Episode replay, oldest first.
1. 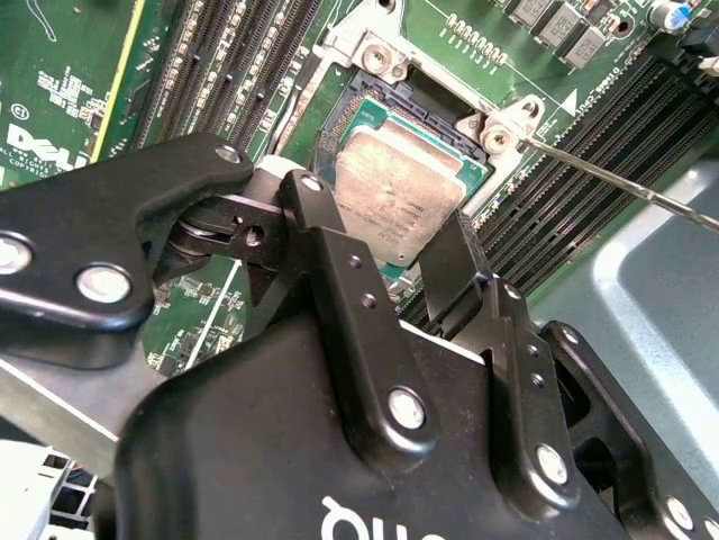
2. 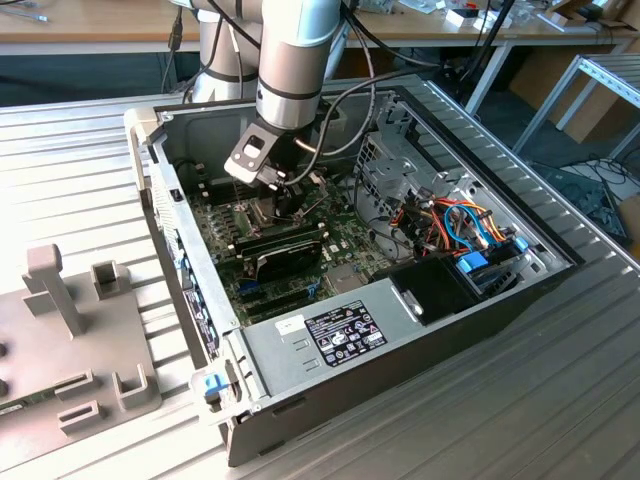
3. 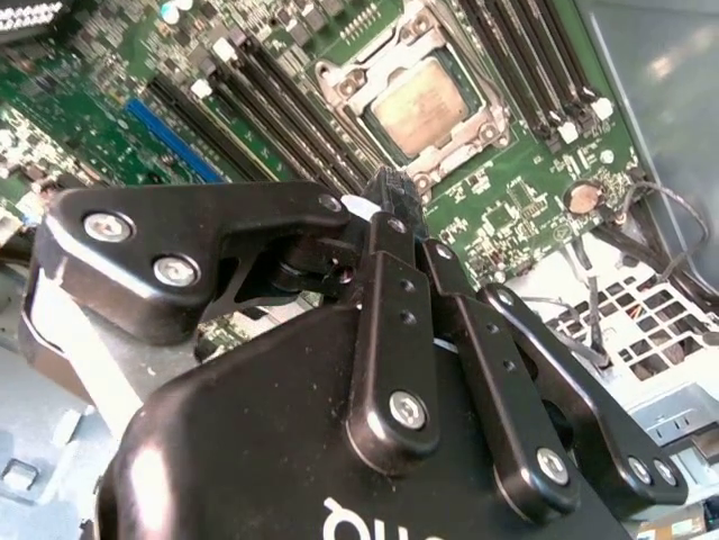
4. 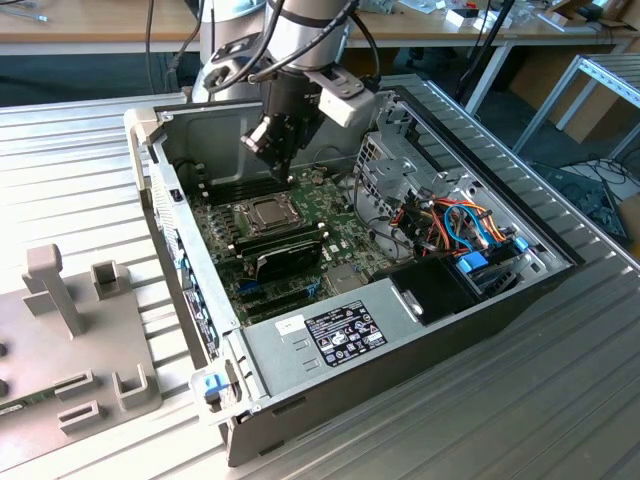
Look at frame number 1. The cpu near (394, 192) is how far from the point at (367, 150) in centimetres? 1.7
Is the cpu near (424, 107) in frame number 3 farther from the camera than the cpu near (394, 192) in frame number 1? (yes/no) yes
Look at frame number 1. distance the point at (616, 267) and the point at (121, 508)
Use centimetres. 17.9
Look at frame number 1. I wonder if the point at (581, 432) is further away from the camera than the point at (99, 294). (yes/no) yes
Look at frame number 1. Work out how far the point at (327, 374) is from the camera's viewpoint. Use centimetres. 7.3
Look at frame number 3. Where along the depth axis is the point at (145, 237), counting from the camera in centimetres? 7.7
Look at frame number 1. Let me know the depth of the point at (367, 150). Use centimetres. 14.0
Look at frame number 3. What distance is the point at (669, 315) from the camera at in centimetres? 30.0
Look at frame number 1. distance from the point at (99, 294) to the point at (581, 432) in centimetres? 10.8
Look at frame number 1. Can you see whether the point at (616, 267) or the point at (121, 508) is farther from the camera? point at (616, 267)
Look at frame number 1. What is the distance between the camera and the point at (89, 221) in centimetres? 6.9
